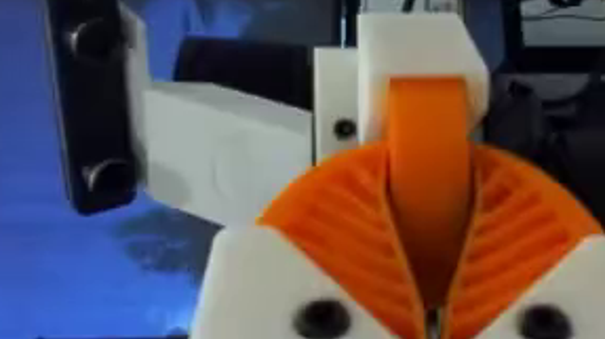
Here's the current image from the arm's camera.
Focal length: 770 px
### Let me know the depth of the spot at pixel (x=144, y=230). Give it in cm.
roughly 252.7 cm

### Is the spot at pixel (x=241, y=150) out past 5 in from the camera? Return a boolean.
true

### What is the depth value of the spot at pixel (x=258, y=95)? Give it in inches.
roughly 13.8 in

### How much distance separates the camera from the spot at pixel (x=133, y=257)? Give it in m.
roughly 2.504 m

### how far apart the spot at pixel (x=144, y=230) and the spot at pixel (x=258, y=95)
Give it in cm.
roughly 223.7 cm

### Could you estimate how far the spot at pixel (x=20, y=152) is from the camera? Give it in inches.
roughly 104.3 in

